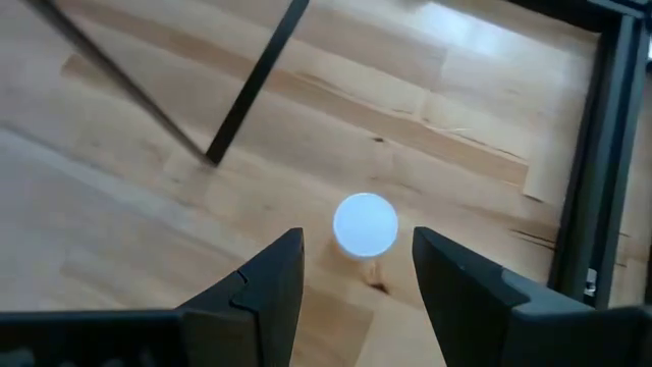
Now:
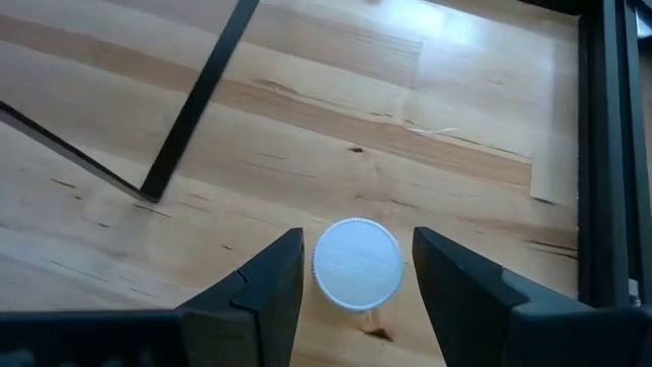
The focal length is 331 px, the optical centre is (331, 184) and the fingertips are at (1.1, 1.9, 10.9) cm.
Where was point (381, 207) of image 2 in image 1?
[392, 188]
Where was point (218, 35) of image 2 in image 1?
[273, 31]
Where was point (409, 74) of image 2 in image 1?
[431, 78]
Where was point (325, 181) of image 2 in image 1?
[349, 163]
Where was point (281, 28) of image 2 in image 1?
[327, 28]
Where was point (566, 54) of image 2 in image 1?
[579, 69]
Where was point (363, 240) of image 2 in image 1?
[370, 209]
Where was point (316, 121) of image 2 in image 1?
[347, 113]
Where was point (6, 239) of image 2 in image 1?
[108, 182]
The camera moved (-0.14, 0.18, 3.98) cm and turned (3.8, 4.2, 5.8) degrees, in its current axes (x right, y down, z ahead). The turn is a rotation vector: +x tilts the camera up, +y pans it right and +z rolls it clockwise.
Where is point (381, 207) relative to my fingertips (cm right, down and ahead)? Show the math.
Same point in image 1: (392, 188)
Lens distortion: small
Without the rotation = (392, 188) rotated by (-3.8, -4.2, -5.8) degrees = (369, 205)
Disparity in x = 369 - 381 = -12 px
Pixels from centre = 369 - 331 = 38 px
Depth = (focal length * move right - pixels from centre * move ahead) / disparity = (331 * (-0.14) - 38 * 3.98) / (-12) = (-46.34 - 151.24) / (-12) = -197.58 / (-12) = 16.5 cm
Right of the camera = (x - centre x) * depth / focal length = (381 - 331) * 16.5 / 331 = 2.5 cm
Down from the camera = (y - centre y) * depth / focal length = (207 - 184) * 16.5 / 331 = 1.1 cm
Offset = (right, down, depth) - fingertips = (2.5, 1.1, 16.5) - (1.1, 1.9, 10.9) = (1.4, -0.8, 5.6) cm
Between the fingers? no
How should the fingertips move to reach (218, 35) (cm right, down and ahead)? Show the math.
Same point in image 1: (273, 31)
Lens distortion: small
Without the rotation = (273, 31) rotated by (-3.8, -4.2, -5.8) degrees = (236, 62)
Disparity in y = 62 - 35 = 27 px
Pixels from centre = 62 - 184 = -122 px
Depth = (focal length * move down - pixels from centre * move ahead) / disparity = (331 * 0.18 - (-122) * 3.98) / 27 = (59.58 - (-485.56)) / 27 = 545.14 / 27 = 20.2 cm
Right of the camera = (x - centre x) * depth / focal length = (218 - 331) * 20.2 / 331 = -6.9 cm
Down from the camera = (y - centre y) * depth / focal length = (35 - 184) * 20.2 / 331 = -9.1 cm
Offset = (right, down, depth) - fingertips = (-6.9, -9.1, 20.2) - (1.1, 1.9, 10.9) = (-8.0, -11.0, 9.3) cm
Between the fingers? no
